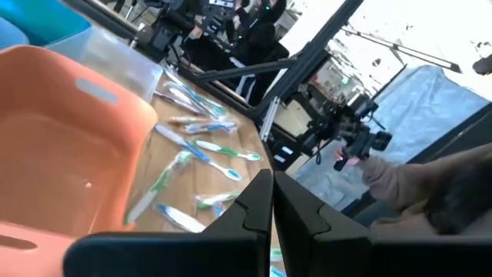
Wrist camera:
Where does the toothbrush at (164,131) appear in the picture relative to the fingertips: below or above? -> above
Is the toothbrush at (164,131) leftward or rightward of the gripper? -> left
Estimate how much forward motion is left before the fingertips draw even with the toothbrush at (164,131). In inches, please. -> 12.3 inches
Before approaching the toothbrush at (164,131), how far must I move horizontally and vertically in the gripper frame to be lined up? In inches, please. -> left 6.1 inches and down 3.0 inches
